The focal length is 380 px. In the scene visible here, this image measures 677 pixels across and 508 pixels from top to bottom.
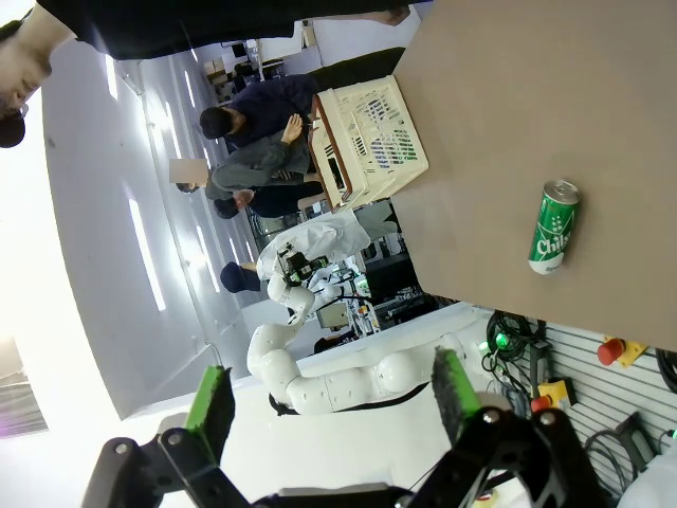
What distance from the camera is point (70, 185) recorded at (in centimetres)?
206.8

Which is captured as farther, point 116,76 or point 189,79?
point 189,79

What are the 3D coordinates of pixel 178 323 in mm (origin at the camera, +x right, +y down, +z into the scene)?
(-1526, 579, 3366)

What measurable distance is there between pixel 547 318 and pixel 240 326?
17.857 ft

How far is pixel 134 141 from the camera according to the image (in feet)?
11.18

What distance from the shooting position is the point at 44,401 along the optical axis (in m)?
1.81

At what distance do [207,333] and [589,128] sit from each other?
423.6 cm

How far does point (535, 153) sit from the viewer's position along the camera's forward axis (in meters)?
0.49

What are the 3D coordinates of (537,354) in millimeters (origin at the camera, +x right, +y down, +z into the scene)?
(481, 221, 815)

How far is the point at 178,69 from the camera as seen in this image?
17.599ft

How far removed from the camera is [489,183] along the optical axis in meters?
0.64

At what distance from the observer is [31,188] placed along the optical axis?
1.76 metres

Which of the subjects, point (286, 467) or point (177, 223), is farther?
point (177, 223)

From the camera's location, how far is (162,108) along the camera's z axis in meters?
4.44

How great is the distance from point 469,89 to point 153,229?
351.5cm

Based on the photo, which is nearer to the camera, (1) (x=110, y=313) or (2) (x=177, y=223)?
(1) (x=110, y=313)

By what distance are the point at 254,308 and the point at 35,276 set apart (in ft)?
13.14

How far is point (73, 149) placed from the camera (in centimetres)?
216.9

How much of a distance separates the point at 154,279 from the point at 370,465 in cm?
239.7

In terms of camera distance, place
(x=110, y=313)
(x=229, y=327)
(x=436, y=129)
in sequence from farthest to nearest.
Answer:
(x=229, y=327), (x=110, y=313), (x=436, y=129)

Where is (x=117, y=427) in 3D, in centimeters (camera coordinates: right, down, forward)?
(-135.2, 100.7, 190.0)

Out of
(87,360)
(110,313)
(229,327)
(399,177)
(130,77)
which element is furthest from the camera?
(229,327)

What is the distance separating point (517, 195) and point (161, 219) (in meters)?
3.84
